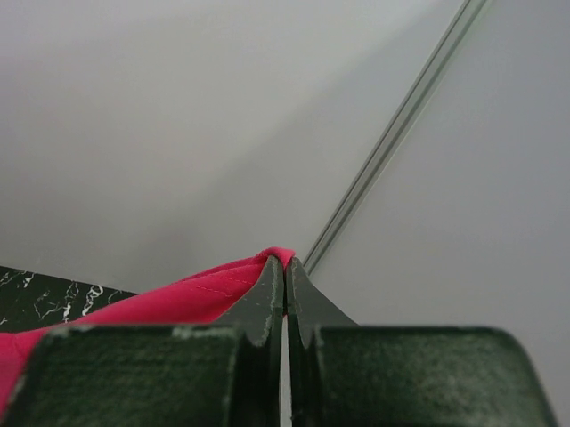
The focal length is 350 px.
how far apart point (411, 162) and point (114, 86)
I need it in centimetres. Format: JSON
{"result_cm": 52.5}
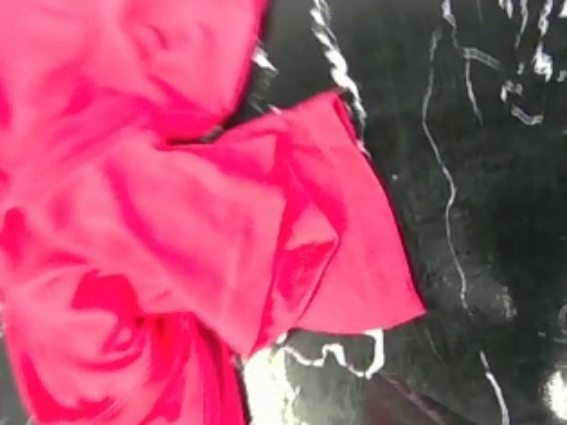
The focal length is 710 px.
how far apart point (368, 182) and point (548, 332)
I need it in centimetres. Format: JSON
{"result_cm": 10.7}
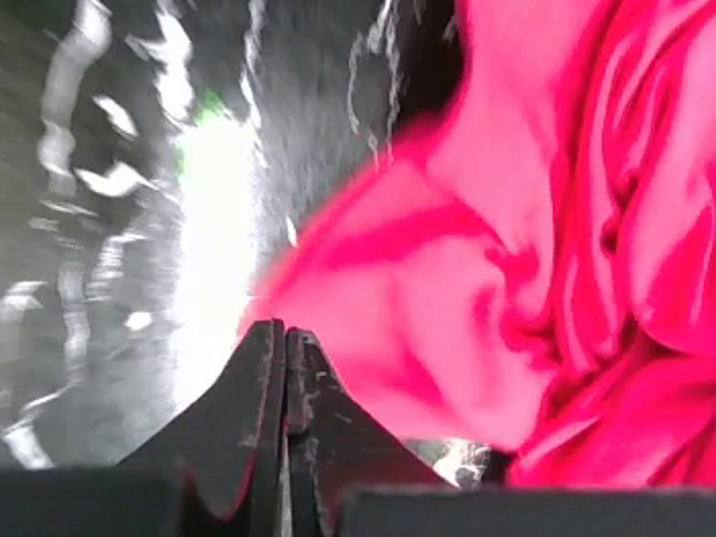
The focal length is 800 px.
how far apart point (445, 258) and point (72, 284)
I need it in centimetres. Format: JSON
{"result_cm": 12.7}
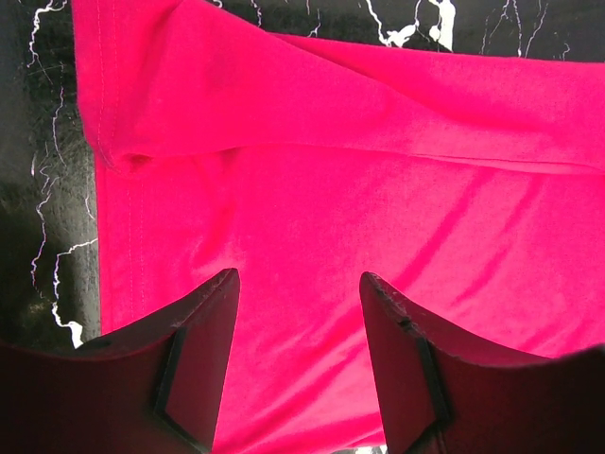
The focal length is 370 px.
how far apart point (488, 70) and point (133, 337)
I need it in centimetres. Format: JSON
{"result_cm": 26.4}
